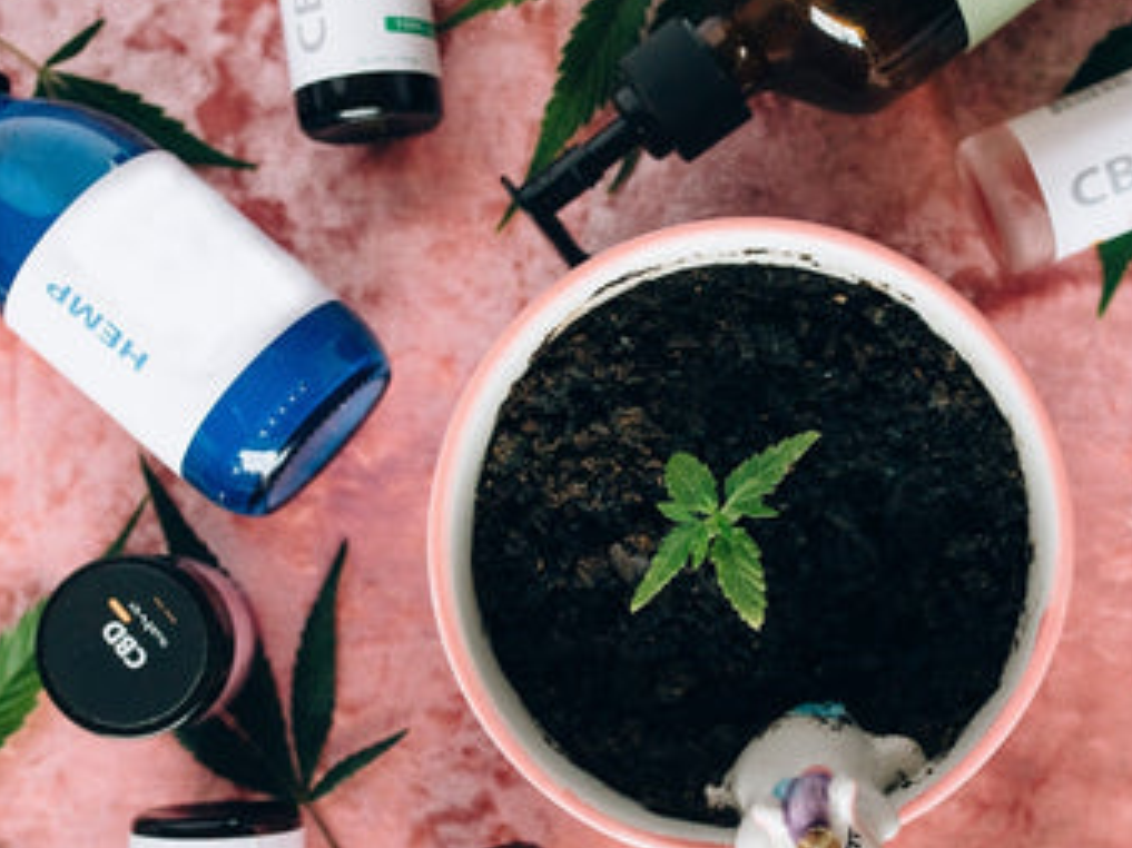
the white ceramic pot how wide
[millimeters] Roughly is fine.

approximately 130 mm

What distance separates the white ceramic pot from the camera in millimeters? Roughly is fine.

approximately 416 mm

